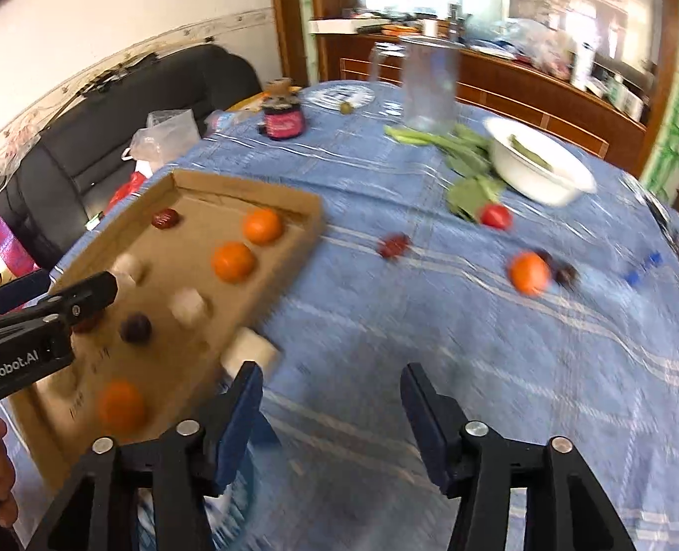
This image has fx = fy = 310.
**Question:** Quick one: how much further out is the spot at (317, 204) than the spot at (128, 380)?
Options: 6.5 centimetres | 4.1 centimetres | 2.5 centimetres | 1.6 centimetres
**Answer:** 6.5 centimetres

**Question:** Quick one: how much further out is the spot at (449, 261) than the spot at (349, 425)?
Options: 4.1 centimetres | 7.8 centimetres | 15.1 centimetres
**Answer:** 7.8 centimetres

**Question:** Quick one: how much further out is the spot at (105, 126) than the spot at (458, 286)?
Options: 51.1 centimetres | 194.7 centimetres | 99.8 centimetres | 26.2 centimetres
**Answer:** 51.1 centimetres

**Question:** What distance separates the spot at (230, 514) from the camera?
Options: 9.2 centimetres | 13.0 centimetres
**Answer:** 13.0 centimetres

